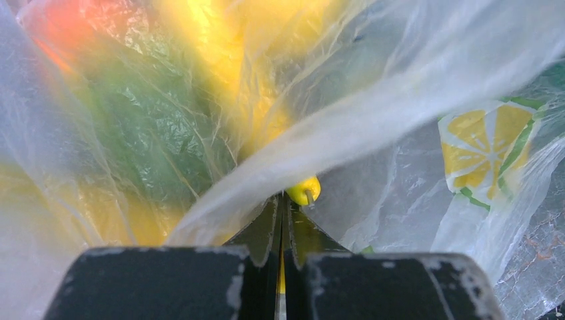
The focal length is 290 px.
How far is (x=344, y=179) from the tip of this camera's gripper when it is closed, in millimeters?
62

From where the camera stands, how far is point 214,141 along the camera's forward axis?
174 millimetres

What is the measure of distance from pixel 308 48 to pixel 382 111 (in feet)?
0.212

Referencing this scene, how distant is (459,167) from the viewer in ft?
0.688

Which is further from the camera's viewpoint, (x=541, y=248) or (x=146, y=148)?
(x=541, y=248)

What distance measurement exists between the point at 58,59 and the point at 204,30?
0.082m

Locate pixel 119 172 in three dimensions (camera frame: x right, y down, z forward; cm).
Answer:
(-9.8, 0.6, 16.7)

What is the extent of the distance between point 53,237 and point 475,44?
306 mm

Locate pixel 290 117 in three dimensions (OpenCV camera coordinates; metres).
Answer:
(0.002, -0.027, 0.180)

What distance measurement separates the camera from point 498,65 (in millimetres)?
211

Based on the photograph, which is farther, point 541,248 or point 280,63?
point 541,248

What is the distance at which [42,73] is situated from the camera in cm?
15.9

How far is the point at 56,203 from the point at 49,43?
0.090 m

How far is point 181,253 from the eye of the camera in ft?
0.109

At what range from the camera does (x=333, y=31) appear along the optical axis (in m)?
0.186

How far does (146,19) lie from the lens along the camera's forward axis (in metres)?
0.170

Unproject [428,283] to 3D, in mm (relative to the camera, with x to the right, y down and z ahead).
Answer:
(15, 13, 31)

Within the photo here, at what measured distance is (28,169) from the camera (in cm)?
16.3

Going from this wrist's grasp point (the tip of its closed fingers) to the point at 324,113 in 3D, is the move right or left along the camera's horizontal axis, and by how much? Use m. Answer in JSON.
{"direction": "right", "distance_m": 0.026}

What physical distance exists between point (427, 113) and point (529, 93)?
0.276 feet

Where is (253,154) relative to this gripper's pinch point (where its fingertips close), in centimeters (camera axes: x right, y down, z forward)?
(-1.8, -2.2, 2.1)

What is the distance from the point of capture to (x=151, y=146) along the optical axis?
0.551 ft

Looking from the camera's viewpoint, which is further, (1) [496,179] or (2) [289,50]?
(1) [496,179]

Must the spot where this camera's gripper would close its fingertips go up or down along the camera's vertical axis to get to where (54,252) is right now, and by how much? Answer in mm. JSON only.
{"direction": "down", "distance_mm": 34}
